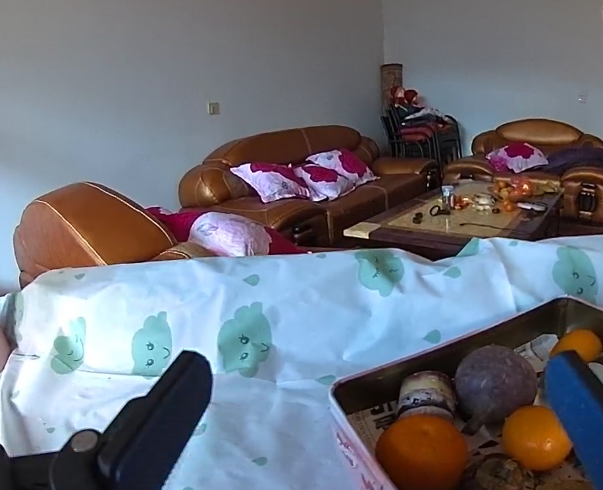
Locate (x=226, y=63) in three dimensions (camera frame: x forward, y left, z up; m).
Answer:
(2.859, 0.622, 1.377)

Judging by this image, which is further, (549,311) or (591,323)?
(549,311)

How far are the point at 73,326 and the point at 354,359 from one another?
0.900 ft

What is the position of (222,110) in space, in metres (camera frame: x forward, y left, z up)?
(2.898, 0.621, 1.001)

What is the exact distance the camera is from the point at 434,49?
4010 millimetres

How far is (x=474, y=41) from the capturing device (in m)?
3.697

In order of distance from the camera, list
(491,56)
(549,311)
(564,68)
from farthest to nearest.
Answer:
(491,56) > (564,68) > (549,311)

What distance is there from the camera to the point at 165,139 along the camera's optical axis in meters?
2.584

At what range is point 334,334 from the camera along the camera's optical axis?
0.311 metres

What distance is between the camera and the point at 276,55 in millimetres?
3207

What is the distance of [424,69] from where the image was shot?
415.4 centimetres

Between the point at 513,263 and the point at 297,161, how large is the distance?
283.8cm

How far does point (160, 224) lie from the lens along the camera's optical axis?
4.143ft

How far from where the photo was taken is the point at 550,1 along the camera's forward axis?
3.038 m

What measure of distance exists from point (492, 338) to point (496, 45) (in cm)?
441.4

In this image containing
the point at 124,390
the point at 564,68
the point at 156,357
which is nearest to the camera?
the point at 124,390

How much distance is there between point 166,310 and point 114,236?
92.9 cm

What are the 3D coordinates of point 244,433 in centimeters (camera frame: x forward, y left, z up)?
(23.9, 4.1, -12.1)

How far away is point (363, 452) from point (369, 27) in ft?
15.664

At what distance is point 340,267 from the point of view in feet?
1.104

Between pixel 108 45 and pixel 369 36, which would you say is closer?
pixel 108 45

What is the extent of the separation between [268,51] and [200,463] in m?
3.409

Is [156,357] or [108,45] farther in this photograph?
[108,45]
